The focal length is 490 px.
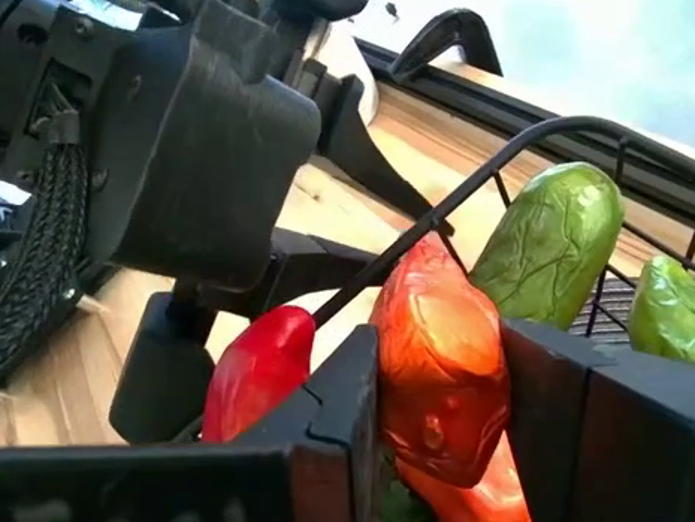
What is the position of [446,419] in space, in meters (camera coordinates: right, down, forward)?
(0.018, 0.028, 0.085)

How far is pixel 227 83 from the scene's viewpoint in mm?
120

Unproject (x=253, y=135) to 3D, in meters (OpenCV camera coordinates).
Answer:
(-0.023, -0.032, 0.124)

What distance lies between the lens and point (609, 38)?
149.8cm

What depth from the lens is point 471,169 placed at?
327mm

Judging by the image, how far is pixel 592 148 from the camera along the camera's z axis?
28.5cm

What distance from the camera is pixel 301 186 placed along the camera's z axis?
1.306 feet

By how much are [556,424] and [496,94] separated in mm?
317

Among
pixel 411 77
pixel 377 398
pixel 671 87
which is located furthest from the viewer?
pixel 671 87

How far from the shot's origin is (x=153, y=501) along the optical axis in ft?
0.118

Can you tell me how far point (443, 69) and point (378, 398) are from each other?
338 mm

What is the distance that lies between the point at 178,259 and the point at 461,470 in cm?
8.1

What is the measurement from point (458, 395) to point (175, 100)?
9.1cm

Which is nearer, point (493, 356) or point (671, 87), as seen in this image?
point (493, 356)

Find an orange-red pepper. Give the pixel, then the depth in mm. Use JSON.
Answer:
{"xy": [438, 349], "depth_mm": 84}

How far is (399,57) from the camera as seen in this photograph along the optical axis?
0.391 meters

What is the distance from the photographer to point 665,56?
1.357 m
